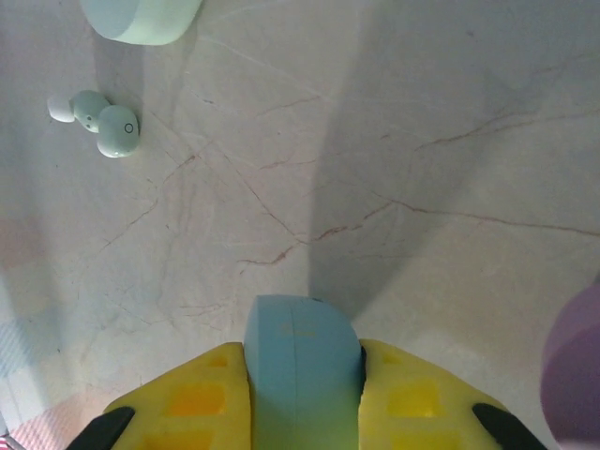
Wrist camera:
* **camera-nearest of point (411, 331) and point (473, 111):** point (473, 111)
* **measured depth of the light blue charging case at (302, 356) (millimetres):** 78
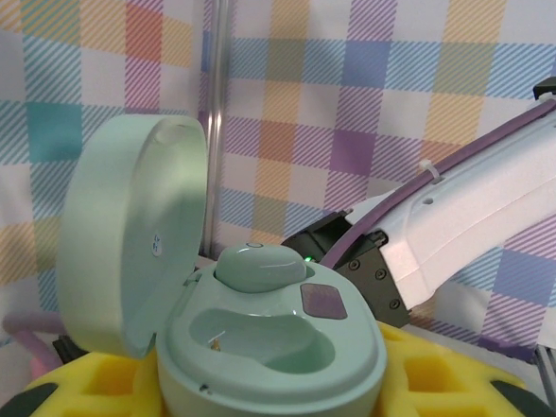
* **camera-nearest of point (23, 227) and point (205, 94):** point (23, 227)
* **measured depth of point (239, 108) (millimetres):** 872
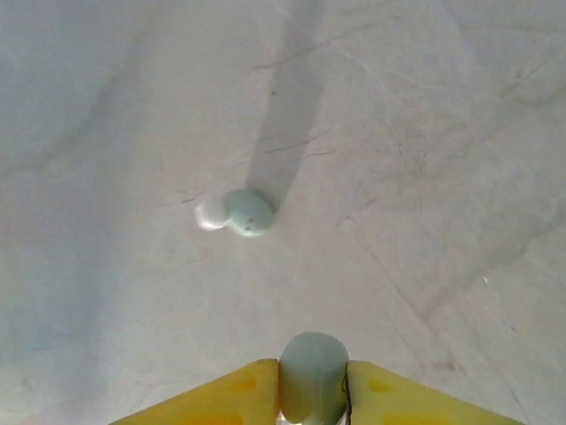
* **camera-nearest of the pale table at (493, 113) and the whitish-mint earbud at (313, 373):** whitish-mint earbud
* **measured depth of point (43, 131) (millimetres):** 273
